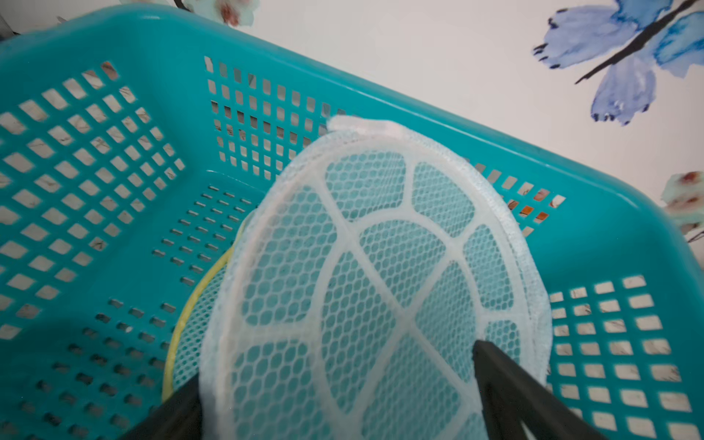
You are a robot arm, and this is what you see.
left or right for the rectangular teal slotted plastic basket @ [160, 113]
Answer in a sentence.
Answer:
To line up with the rectangular teal slotted plastic basket @ [160, 113], the gripper must shift left.
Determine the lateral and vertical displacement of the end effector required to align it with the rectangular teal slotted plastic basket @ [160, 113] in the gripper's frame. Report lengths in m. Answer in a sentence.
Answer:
To line the gripper up with the rectangular teal slotted plastic basket @ [160, 113] in its own frame, it should move 0.131 metres to the left and 0.073 metres up.
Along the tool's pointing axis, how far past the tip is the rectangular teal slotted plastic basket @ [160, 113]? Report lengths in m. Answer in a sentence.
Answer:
Measured along the approach axis, the fingertips are short of the rectangular teal slotted plastic basket @ [160, 113] by 0.112 metres.
